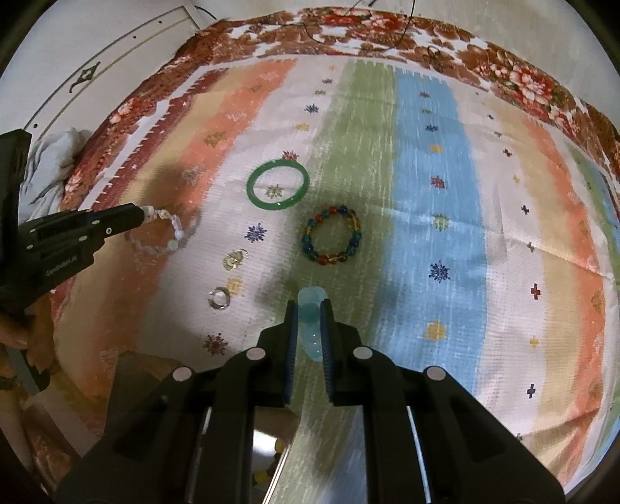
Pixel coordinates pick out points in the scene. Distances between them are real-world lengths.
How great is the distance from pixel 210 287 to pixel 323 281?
0.112 m

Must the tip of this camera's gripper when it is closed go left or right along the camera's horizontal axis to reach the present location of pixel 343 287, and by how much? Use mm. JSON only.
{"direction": "right", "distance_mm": 30}

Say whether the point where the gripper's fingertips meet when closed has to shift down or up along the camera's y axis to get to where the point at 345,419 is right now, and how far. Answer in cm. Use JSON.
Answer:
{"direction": "down", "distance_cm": 10.5}

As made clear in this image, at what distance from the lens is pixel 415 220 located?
0.236m

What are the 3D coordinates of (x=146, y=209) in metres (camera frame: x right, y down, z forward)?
(-0.146, -0.037, 0.174)

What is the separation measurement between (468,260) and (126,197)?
48.1 centimetres

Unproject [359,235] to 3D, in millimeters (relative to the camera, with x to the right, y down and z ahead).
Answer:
(49, -15, 231)

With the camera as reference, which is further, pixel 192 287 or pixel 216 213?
pixel 216 213

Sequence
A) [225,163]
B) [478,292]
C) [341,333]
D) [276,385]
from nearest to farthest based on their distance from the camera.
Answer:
[276,385], [341,333], [478,292], [225,163]

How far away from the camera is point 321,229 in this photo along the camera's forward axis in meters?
0.240

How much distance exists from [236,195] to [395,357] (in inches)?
9.50

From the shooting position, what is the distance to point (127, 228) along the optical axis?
15.4 centimetres

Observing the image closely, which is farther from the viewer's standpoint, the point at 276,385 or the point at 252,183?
the point at 252,183

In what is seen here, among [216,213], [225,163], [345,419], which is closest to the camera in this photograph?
[345,419]

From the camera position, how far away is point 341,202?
0.253 m

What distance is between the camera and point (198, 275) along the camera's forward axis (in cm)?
22.8

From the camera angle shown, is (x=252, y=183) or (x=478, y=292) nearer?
(x=478, y=292)

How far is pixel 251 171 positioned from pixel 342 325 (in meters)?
0.243

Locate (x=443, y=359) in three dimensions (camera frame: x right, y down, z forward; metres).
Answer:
(0.120, 0.097, 0.173)

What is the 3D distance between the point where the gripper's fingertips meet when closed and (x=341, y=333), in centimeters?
3.7

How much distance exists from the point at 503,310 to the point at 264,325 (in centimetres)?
24.5

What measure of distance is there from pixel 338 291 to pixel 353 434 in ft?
0.431

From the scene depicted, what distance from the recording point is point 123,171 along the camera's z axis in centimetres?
32.7

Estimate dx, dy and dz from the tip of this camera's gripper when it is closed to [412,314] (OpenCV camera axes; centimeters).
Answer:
(9.2, 2.1, 6.7)

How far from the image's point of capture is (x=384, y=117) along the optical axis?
1.027 ft

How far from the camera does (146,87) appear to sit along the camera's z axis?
0.484m

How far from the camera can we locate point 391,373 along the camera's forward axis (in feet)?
0.222
